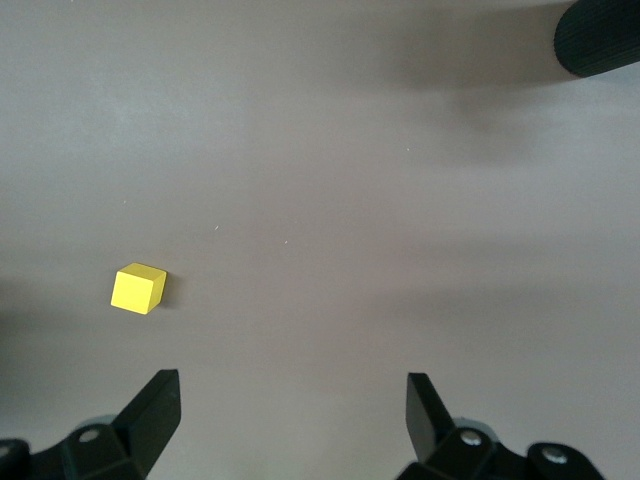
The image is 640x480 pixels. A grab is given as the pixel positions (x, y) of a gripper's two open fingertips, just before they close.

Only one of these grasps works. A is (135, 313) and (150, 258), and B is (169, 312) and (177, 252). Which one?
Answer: A

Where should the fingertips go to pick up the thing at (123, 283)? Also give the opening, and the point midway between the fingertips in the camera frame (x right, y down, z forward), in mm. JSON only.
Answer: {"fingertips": [[140, 315], [144, 255]], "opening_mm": 89, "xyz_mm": [-251, 62, 537]}

